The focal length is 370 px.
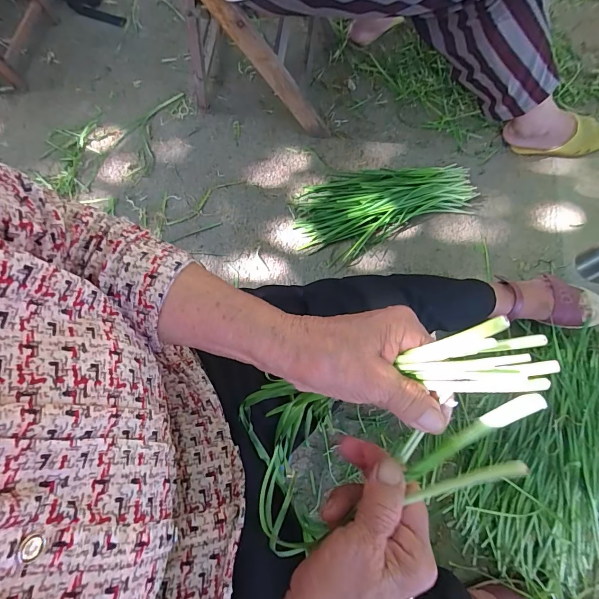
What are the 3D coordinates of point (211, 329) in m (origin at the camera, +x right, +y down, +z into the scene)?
(-0.059, 0.020, 0.247)

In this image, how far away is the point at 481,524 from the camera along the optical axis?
0.677 m

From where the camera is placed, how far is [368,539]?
0.216m

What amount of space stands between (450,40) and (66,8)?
3.469 ft

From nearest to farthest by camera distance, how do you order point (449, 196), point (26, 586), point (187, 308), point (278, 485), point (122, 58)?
point (26, 586)
point (187, 308)
point (278, 485)
point (449, 196)
point (122, 58)

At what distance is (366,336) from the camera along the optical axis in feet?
0.752

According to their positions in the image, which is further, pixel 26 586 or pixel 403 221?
pixel 403 221

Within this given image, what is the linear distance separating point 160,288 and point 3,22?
4.471ft

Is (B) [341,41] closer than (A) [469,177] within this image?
No

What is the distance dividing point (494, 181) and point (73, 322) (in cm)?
97.8

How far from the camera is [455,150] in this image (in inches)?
36.91

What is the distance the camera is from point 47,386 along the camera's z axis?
18.7cm

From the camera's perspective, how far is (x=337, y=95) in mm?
992

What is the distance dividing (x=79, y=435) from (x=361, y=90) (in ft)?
3.476

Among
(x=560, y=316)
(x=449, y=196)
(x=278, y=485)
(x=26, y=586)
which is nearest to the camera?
(x=26, y=586)

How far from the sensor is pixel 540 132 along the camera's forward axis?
0.876 meters

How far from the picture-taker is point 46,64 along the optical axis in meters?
1.033

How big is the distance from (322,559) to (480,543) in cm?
62.9

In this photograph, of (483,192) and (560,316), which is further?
(483,192)

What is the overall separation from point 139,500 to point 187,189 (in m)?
0.808

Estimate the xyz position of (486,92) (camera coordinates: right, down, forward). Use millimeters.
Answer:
(414, -458, 814)

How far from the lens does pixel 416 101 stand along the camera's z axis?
98.0 cm

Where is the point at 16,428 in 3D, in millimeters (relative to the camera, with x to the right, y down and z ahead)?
(-129, 59, 168)
